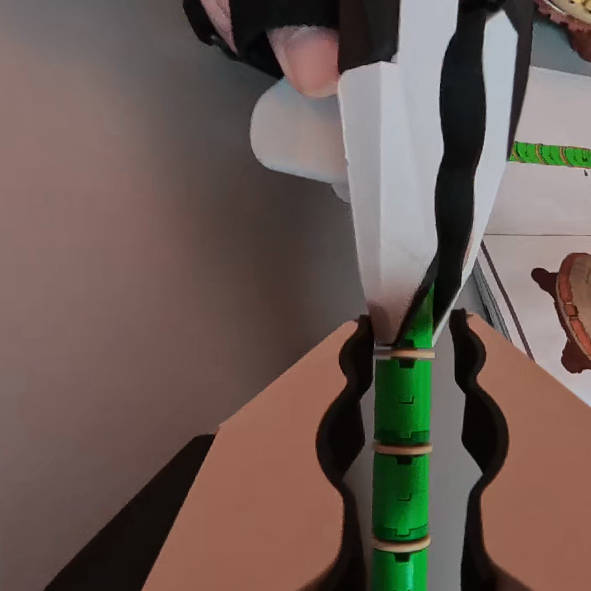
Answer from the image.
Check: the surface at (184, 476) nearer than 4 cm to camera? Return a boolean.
False
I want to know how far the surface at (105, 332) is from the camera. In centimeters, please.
About 18.1 cm
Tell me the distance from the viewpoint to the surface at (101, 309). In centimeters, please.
About 18.5 cm
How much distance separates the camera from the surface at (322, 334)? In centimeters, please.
About 19.6 cm
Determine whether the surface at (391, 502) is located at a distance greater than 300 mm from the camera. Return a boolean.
False
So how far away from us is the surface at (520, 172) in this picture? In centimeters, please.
About 25.5 cm
